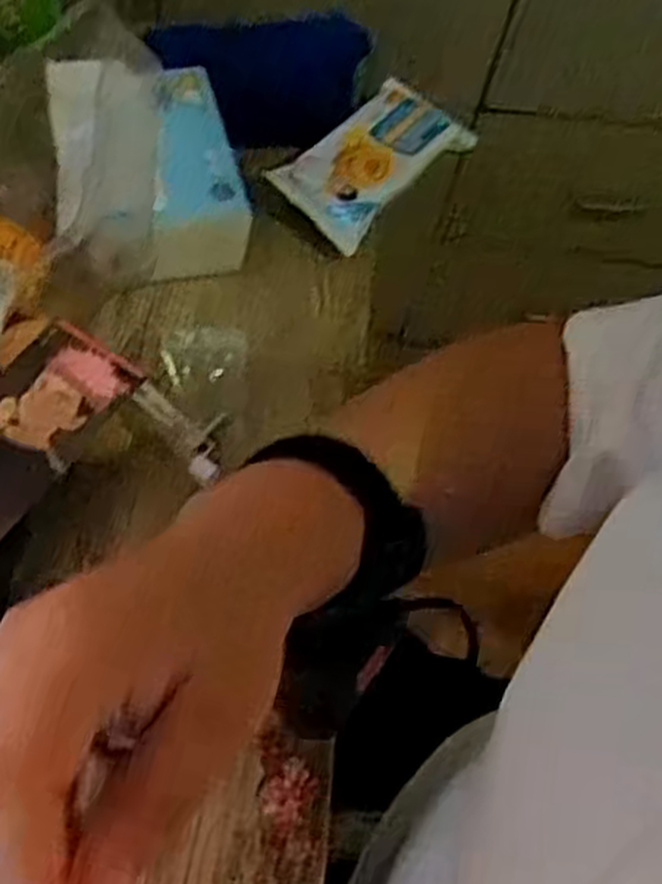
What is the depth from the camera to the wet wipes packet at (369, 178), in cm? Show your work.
Edges: (305, 216), (434, 103)
Physical size across the view ≈ 11.6 cm
Size in pixels = sqrt((434 - 305)^2 + (216 - 103)^2) = 171 px
Focal length ≈ 950 px
Distance = focal length * physical size / size in pixels = 950 * 11.6 / 171 = 64.4 cm
